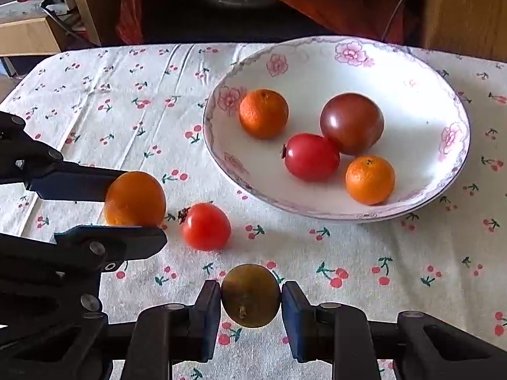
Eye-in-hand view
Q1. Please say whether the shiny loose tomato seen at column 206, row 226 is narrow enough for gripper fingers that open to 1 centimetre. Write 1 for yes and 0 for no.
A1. 0

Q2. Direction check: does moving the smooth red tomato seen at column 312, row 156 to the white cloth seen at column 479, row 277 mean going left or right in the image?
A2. right

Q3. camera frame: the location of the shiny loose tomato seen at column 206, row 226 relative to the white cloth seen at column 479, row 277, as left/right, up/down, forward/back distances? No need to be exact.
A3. 16 centimetres to the left, 3 centimetres up and 2 centimetres forward

